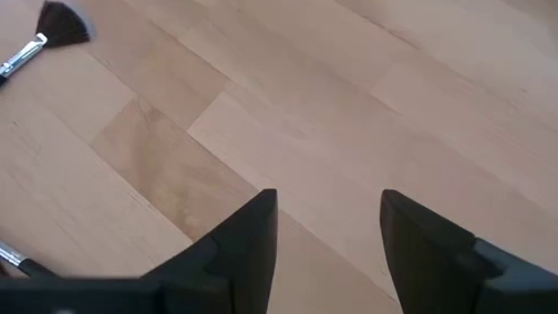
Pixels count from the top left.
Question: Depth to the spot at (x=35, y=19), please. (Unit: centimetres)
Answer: Approximately 28.4 cm

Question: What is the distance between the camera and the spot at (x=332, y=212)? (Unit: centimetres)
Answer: Approximately 21.5 cm

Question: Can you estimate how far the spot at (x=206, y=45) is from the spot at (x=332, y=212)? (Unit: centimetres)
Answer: Approximately 14.8 cm

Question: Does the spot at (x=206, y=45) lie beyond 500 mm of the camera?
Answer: No

